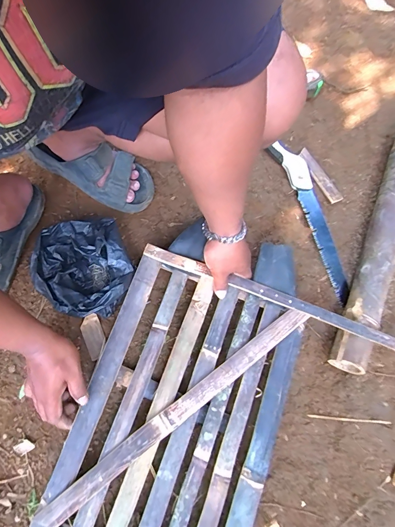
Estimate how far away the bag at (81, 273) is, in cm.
55.7
